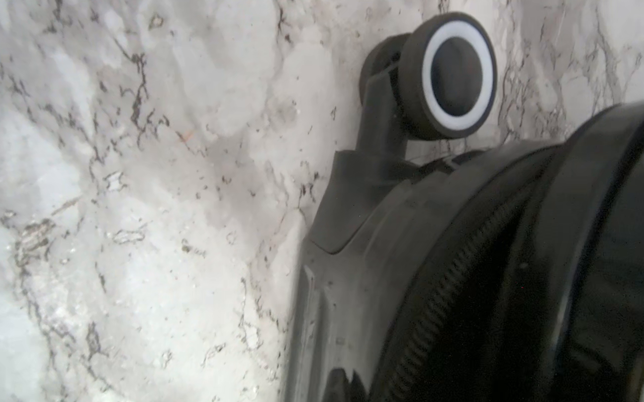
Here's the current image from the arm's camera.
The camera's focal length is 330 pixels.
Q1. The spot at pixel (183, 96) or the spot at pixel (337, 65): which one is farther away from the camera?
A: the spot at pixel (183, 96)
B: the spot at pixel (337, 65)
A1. B

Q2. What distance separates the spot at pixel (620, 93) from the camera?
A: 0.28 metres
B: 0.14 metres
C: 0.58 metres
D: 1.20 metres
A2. A

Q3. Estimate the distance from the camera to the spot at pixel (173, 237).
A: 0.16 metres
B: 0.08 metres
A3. A

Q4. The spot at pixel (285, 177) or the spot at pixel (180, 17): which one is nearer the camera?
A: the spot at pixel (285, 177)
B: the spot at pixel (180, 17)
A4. B

